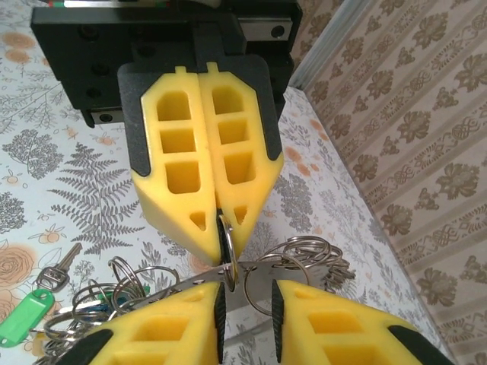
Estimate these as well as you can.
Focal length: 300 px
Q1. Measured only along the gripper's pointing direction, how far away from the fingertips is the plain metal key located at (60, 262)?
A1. approximately 16.1 cm

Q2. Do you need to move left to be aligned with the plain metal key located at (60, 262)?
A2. yep

